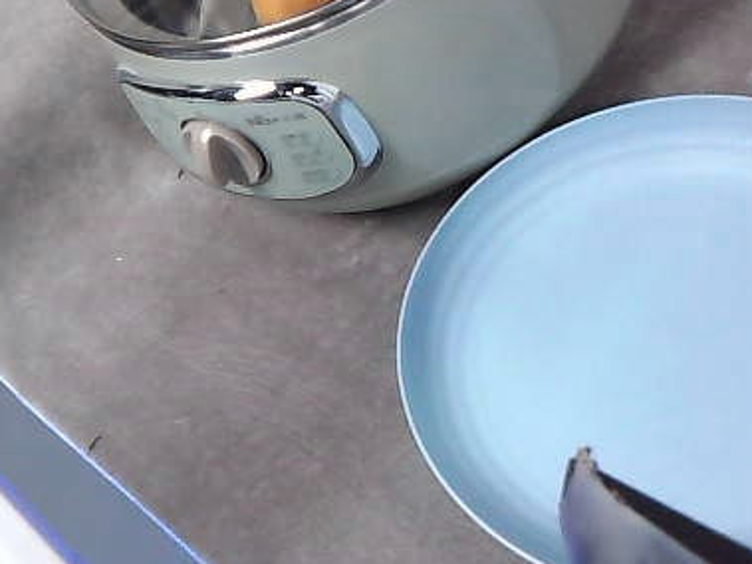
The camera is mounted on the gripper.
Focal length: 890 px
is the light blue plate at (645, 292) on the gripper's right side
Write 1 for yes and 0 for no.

1

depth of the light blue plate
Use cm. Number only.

35.6

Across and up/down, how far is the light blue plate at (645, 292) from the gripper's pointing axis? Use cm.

right by 15.6; down by 5.0

